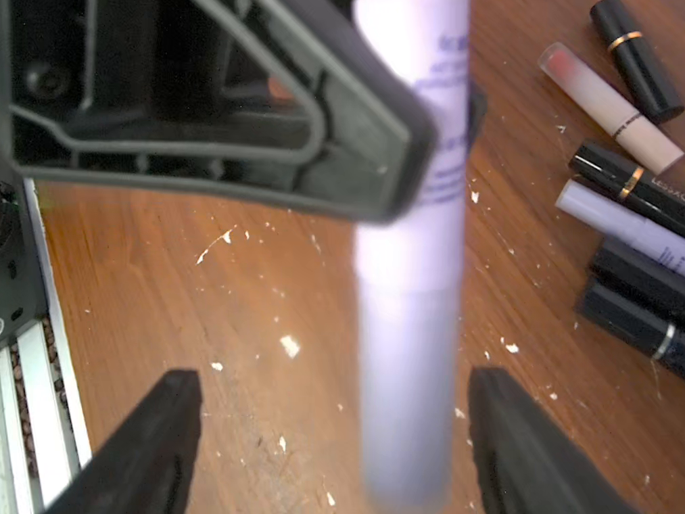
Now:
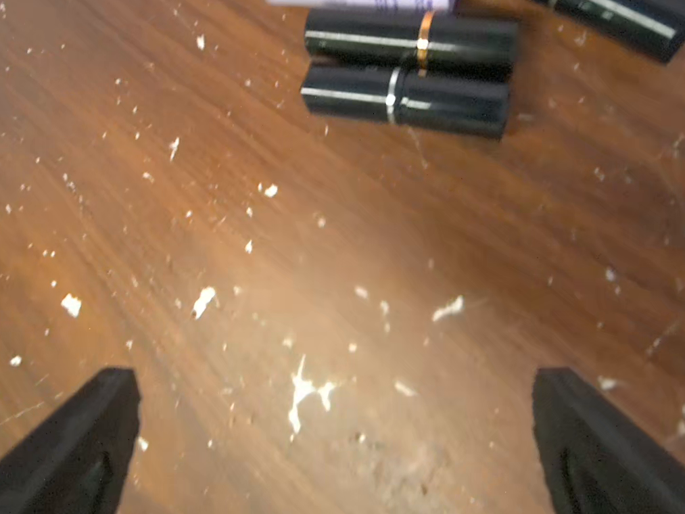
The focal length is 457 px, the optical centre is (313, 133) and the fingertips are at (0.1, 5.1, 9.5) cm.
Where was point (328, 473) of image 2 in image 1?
out of view
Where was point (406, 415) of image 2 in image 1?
out of view
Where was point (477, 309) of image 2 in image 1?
out of view
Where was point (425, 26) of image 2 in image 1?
out of view
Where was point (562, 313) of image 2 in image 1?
out of view
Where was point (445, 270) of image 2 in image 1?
[659, 491]
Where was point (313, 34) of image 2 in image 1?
[602, 257]
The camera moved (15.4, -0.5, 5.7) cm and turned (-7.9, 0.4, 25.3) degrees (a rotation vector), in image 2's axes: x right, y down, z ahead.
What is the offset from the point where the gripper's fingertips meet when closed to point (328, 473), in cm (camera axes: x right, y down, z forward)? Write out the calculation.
Same point in image 1: out of view, so can't triangulate
Estimated depth ≈ 17.1 cm
Right of the camera ≈ 0.6 cm
Down from the camera ≈ 11.9 cm
From the fingertips = (right, down, depth) - fingertips = (0.6, 11.9, 17.1) - (0.1, 5.1, 9.5) = (0.5, 6.8, 7.6) cm
If I closed now, would that point be between the fingertips? no
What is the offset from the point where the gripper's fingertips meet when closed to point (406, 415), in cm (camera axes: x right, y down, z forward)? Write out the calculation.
Same point in image 1: out of view, so can't triangulate
Estimated depth ≈ 16.4 cm
Right of the camera ≈ 3.3 cm
Down from the camera ≈ 9.5 cm
From the fingertips = (right, down, depth) - fingertips = (3.3, 9.5, 16.4) - (0.1, 5.1, 9.5) = (3.2, 4.4, 6.9) cm
If I closed now, would that point be between the fingertips? no
